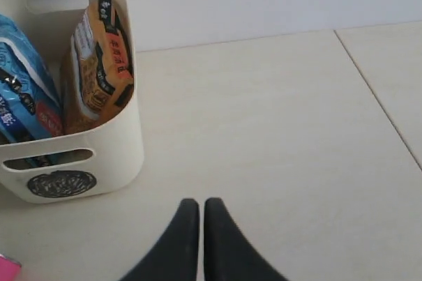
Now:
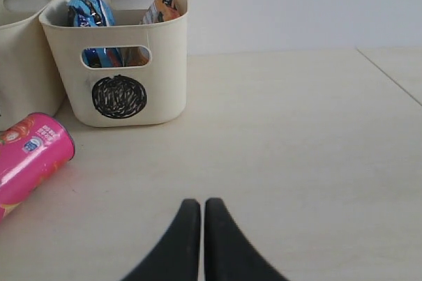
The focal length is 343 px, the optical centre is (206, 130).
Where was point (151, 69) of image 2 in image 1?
[97, 160]
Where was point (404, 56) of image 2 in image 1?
[385, 46]
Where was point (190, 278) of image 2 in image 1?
on the gripper
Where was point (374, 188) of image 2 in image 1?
[346, 277]
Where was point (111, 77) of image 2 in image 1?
[48, 173]
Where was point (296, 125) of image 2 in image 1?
[267, 180]
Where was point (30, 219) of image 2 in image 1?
out of view
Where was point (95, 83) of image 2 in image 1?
[29, 179]
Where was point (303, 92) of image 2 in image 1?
[274, 119]
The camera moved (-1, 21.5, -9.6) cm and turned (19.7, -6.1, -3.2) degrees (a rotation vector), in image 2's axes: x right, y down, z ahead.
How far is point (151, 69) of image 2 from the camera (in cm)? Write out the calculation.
Match in image 1: (97, 160)
Lens distortion: small
Corrected for the turn = (97, 160) rotated by (-19.7, 6.1, 3.2) degrees = (123, 279)
Parallax in y = 279 - 69 = 210 px
Pixels from centre = 279 - 130 = 149 px
Depth = (focal length × move down - pixels from centre × move ahead) / parallax = (343 × 21.5 - 149 × (-9.6)) / 210 = (7374.5 - (-1430.4)) / 210 = 8804.9 / 210 = 41.9 cm
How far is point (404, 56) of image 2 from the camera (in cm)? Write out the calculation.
Match in image 1: (385, 46)
Lens distortion: small
Corrected for the turn = (385, 46) rotated by (-19.7, 6.1, 3.2) degrees = (432, 176)
Parallax in y = 176 - 56 = 120 px
Pixels from centre = 176 - 130 = 46 px
Depth = (focal length × move down - pixels from centre × move ahead) / parallax = (343 × 21.5 - 46 × (-9.6)) / 120 = (7374.5 - (-441.6)) / 120 = 7816.1 / 120 = 65.1 cm
